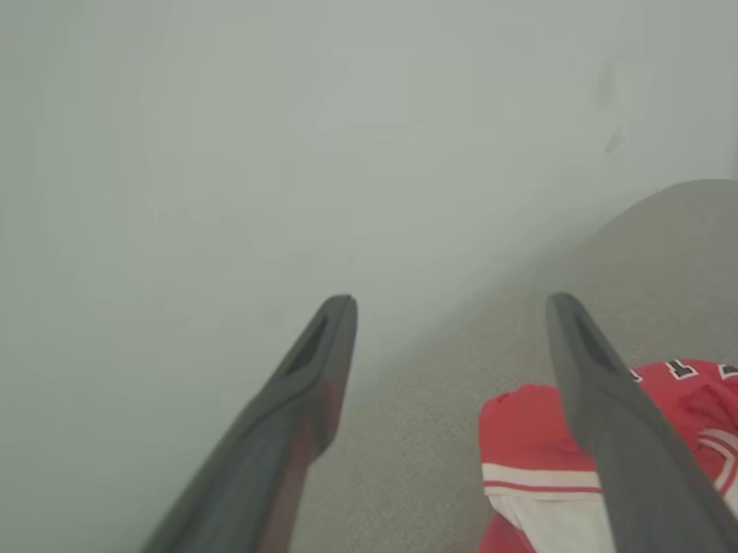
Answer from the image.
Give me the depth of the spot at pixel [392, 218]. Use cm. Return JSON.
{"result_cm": 55}
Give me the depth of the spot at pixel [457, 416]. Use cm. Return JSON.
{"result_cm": 40}
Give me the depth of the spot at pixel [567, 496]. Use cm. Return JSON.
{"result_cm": 26}
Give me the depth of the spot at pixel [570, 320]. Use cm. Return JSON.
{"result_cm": 9}
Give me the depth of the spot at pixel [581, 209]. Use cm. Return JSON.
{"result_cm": 65}
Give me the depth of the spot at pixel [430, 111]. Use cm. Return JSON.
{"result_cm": 53}
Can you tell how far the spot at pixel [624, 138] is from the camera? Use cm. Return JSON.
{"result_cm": 65}
